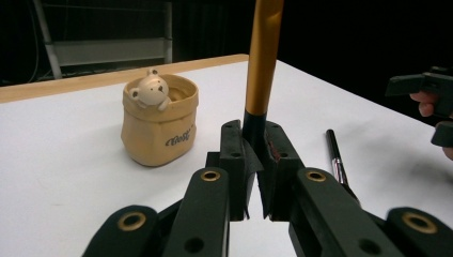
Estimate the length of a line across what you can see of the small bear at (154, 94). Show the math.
Actual span ≈ 3.2 cm
Endpoints: (140, 80), (166, 105)
Apparent span = √((166 - 140)² + (105 - 80)²) = 36 px
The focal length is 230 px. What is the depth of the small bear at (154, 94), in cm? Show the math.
Depth = focal length × actual span / apparent span = 230 × 3.2 / 36 = 20.4 cm
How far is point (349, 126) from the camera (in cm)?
39.5
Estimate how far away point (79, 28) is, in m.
1.39
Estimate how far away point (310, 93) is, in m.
0.49
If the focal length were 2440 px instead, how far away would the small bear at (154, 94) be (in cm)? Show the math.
Depth = focal length × actual span / apparent span = 2440 × 3.2 / 36 = 216.9 cm
